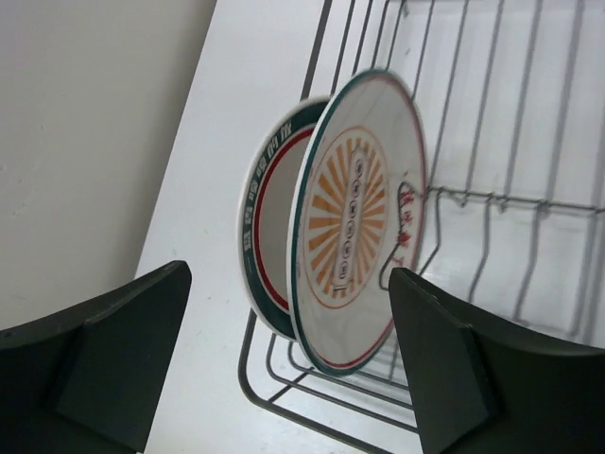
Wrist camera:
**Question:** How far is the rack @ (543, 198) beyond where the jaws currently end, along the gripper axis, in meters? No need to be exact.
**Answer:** Roughly 0.14m.

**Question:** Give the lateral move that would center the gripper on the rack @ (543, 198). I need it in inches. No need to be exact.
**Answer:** For the rack @ (543, 198): 8in to the right.

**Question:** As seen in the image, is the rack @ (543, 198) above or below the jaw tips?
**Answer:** The rack @ (543, 198) appears above the jaw tips in the image.

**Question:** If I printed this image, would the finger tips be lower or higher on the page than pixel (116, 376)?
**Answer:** In the image, the finger tips appear higher than pixel (116, 376).

